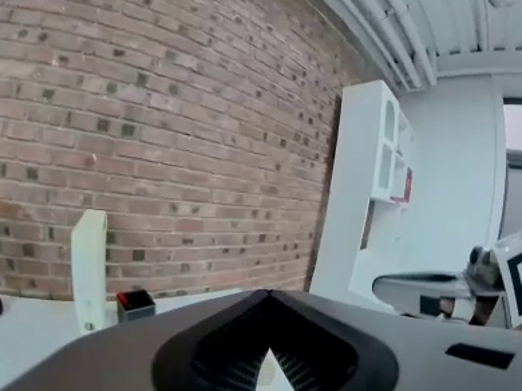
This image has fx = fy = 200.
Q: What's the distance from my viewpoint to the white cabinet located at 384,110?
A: 100.4 cm
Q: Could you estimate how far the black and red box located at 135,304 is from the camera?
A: 45.8 cm
